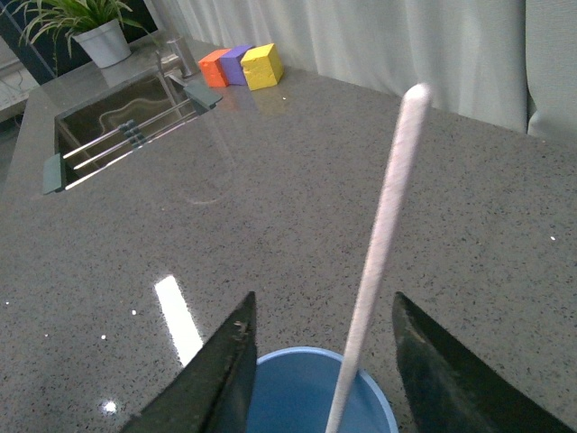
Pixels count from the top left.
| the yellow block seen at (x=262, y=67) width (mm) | 75 |
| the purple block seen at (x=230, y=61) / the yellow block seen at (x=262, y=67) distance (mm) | 89 |
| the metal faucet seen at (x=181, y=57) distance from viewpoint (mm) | 868 |
